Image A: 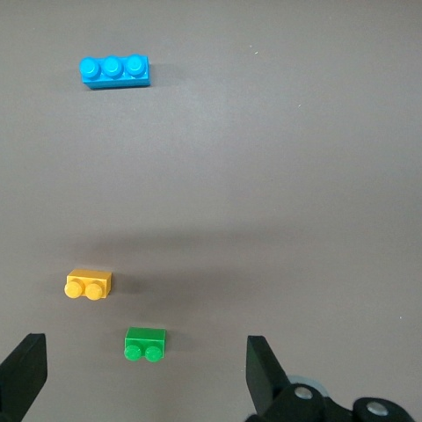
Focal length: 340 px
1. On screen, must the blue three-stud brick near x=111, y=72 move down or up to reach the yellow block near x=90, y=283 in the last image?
down
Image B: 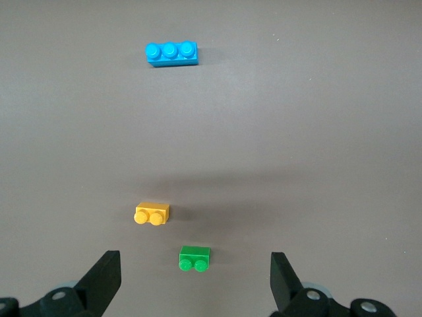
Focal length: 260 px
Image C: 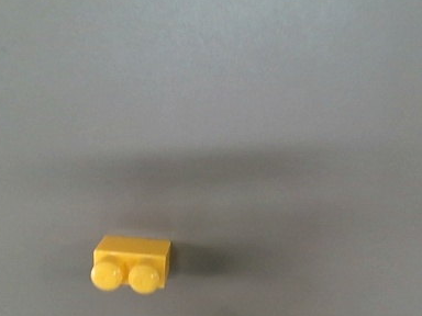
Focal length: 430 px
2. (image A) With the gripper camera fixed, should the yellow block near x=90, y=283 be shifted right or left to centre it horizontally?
right
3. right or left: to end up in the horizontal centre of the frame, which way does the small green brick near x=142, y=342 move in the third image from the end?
right
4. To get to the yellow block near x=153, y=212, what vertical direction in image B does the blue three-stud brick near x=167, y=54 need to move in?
down
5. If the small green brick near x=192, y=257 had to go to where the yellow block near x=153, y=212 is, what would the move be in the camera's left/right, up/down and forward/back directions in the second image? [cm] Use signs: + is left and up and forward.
[7.9, 9.6, -1.6]
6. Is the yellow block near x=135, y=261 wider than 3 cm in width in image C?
Yep.
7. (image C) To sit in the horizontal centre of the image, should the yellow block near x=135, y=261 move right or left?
right
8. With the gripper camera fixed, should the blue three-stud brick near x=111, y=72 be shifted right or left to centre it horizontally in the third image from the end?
right
